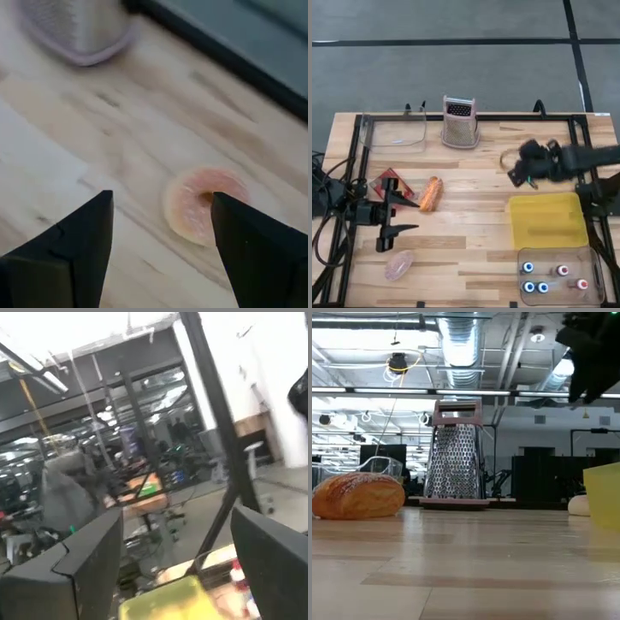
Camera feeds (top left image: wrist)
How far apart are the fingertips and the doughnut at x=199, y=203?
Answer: 7.0 inches
